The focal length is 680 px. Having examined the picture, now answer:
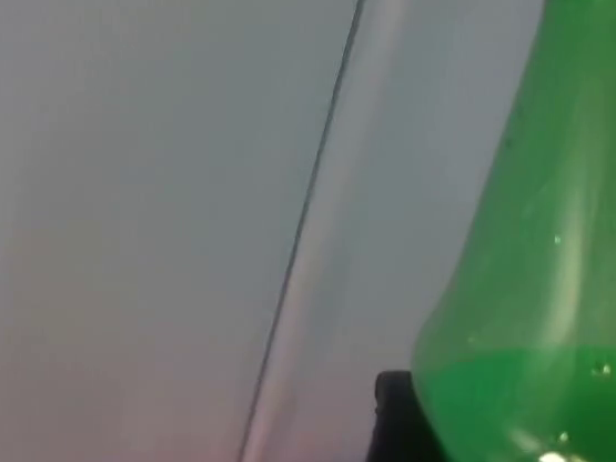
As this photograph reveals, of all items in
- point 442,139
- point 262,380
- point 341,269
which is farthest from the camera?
point 262,380

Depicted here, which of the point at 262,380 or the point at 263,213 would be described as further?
the point at 262,380

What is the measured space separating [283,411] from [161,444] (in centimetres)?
7.4

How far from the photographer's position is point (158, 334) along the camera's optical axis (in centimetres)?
33.9

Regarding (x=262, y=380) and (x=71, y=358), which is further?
(x=262, y=380)

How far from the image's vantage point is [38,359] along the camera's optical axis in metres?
0.328

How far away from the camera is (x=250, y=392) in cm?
39.2

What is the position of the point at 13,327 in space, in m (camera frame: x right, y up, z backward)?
(-0.134, -0.044, -0.312)

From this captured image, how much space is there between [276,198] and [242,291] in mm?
55

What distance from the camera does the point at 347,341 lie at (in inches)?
15.10

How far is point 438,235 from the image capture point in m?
0.340

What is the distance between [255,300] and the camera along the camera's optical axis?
0.340 metres

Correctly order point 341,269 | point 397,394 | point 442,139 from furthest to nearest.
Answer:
1. point 341,269
2. point 442,139
3. point 397,394

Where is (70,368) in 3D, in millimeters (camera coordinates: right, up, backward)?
(-117, -68, -338)

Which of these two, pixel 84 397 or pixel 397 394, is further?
pixel 84 397

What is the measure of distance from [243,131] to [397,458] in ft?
0.695

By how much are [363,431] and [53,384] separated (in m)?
0.212

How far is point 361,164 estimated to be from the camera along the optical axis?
0.300m

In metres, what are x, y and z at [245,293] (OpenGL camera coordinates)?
(-0.031, -0.031, -0.336)

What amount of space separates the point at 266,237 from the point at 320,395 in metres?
0.140

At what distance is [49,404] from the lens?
35.0 cm

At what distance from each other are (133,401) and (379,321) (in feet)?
0.458

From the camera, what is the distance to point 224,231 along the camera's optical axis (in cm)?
31.1
